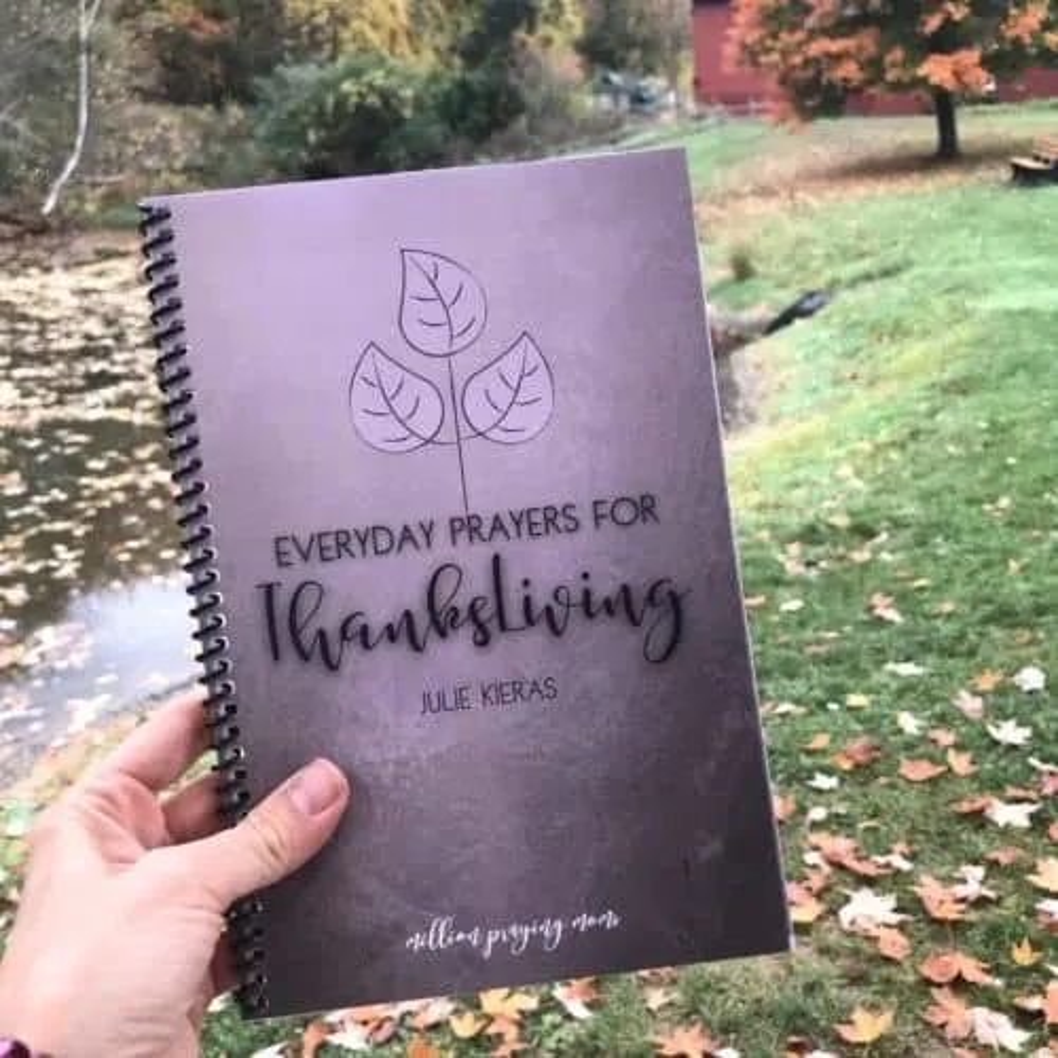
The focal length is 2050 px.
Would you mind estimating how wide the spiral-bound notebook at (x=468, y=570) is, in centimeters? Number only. 14.1
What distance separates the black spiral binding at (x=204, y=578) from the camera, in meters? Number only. 0.531
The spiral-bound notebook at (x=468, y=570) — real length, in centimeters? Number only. 21.3
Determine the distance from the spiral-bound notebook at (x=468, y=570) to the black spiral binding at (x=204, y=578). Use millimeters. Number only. 69
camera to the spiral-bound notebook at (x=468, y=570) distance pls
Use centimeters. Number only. 53.5
